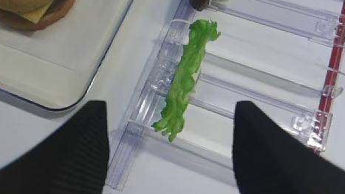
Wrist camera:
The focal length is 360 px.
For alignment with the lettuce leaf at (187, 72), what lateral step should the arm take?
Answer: 1.3 cm right
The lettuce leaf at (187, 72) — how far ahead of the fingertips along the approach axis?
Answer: about 14.8 cm
